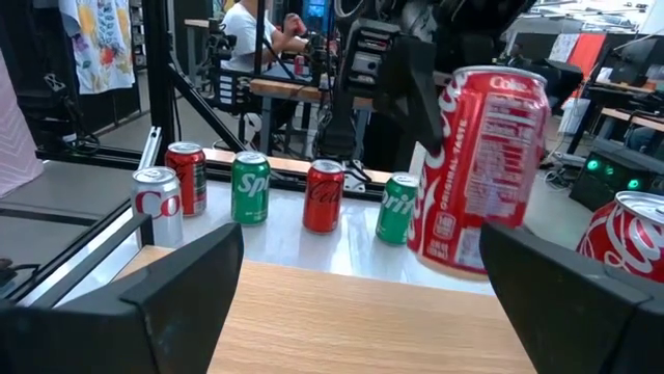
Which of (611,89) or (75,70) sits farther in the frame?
(611,89)

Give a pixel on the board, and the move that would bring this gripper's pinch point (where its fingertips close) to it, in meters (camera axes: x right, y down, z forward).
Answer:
[342,311], offset (-0.001, 0.078, 0.149)

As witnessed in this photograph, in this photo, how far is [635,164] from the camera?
116.36 inches

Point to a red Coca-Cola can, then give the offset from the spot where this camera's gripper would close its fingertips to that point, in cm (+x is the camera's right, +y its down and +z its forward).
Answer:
[482, 170], offset (7.7, -2.7, 8.5)

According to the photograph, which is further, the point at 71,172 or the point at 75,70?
the point at 75,70

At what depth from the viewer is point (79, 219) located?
2.018 meters

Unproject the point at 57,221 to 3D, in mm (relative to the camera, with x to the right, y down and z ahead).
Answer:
(-1611, 215, 1966)

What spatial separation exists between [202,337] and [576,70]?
1.018 feet

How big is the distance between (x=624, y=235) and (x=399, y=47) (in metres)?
0.183

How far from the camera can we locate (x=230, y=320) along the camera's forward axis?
0.235m

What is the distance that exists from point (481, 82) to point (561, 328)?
153 millimetres

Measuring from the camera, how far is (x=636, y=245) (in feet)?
0.619

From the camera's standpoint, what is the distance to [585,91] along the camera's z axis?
155.63 inches

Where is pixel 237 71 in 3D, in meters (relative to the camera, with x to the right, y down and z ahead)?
(-0.632, -0.768, 2.261)

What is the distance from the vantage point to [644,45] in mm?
3523

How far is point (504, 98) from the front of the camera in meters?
0.185

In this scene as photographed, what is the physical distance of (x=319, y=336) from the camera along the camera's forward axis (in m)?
0.235

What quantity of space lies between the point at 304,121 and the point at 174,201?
2705mm

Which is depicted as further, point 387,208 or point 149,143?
point 149,143
